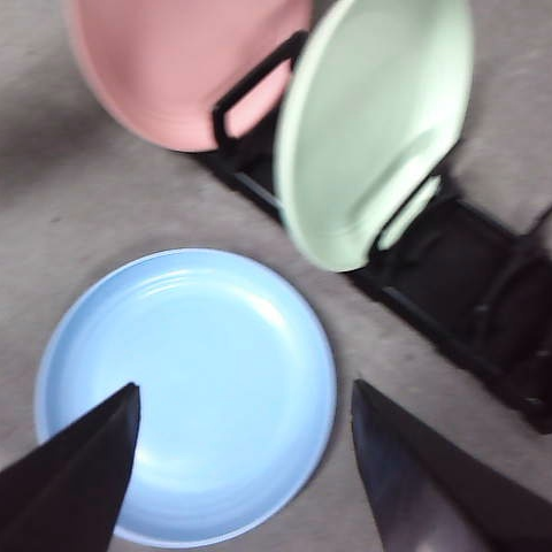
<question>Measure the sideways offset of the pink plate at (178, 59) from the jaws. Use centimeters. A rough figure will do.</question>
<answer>5 to the left</answer>
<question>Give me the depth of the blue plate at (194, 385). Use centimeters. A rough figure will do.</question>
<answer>38</answer>
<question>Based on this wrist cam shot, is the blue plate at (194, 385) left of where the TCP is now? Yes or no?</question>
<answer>yes</answer>
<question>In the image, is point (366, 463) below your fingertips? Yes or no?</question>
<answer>yes</answer>
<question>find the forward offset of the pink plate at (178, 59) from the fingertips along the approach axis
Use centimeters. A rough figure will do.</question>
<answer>34</answer>
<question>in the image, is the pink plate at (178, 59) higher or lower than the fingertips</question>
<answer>higher</answer>
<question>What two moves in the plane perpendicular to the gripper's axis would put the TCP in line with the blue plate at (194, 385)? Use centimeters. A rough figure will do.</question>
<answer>4 to the left, 14 down</answer>
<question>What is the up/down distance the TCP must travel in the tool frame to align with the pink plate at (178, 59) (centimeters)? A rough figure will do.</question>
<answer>8 up</answer>
